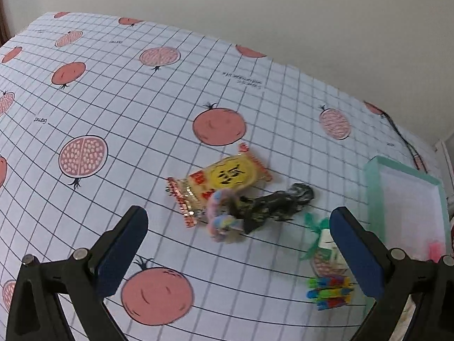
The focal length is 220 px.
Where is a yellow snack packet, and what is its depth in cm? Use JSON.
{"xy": [237, 172], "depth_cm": 22.0}
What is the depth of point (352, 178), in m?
0.283
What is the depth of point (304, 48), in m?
0.426
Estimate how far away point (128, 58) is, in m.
0.317
